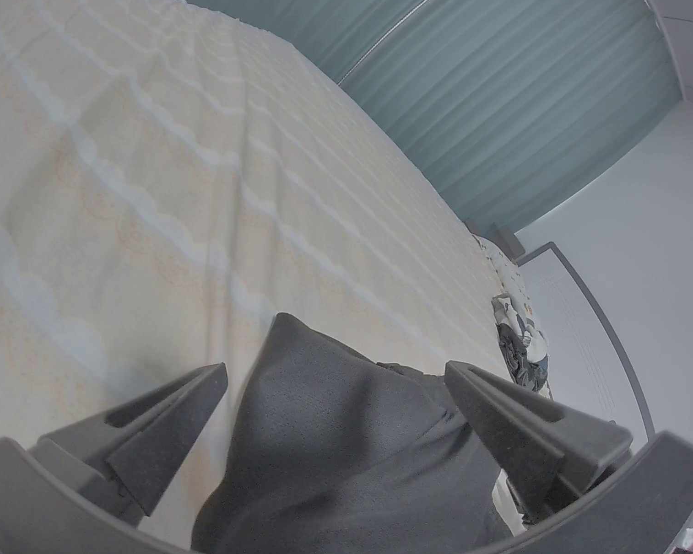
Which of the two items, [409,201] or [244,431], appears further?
[409,201]

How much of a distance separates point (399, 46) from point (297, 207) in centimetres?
146.0

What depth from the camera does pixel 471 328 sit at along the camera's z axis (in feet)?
1.43

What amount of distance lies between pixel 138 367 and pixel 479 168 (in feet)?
5.98

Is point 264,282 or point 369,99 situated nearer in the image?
point 264,282

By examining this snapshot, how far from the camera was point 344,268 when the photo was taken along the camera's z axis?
0.22m

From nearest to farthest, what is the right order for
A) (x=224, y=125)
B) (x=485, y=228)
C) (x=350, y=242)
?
(x=224, y=125)
(x=350, y=242)
(x=485, y=228)

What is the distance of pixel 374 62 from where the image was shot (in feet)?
3.38

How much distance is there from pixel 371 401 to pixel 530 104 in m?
1.84

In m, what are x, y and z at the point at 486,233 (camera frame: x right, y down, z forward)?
(1.133, -0.333, 1.745)

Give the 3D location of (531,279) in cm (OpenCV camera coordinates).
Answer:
(122.4, 4.4, 135.5)

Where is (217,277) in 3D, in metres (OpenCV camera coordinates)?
(-0.070, 0.002, 0.120)

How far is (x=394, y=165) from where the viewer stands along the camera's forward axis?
69.3 cm

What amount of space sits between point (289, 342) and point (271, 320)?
1.9 cm

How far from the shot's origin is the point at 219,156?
15.9 cm

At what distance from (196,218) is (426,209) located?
2.235 ft

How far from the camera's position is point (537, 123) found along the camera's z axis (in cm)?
109.5

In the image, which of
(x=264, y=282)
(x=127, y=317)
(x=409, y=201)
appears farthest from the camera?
(x=409, y=201)

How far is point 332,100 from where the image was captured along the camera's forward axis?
1.955ft

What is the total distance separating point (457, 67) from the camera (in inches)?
38.62

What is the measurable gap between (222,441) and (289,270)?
0.12 meters

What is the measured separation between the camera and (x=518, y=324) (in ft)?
2.00

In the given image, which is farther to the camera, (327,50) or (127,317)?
(327,50)
